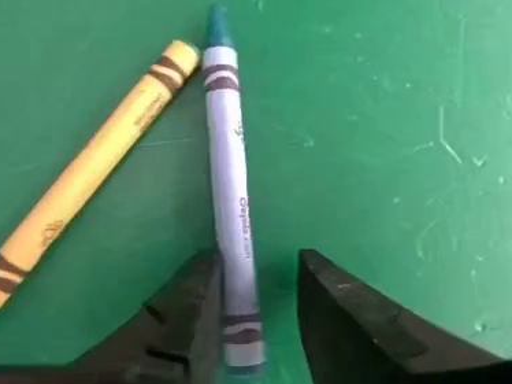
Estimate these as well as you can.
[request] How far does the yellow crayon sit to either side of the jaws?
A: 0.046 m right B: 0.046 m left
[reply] B
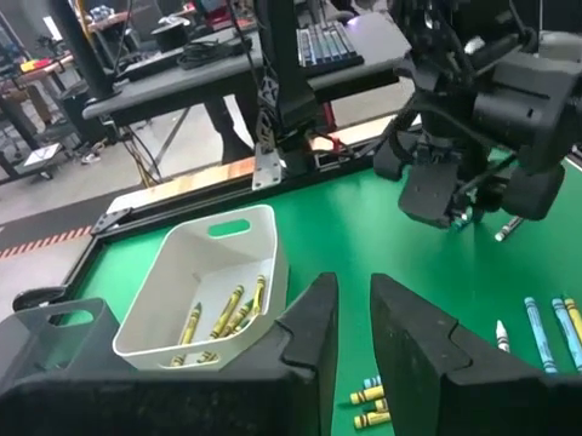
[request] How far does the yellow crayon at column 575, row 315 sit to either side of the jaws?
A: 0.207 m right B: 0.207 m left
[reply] A
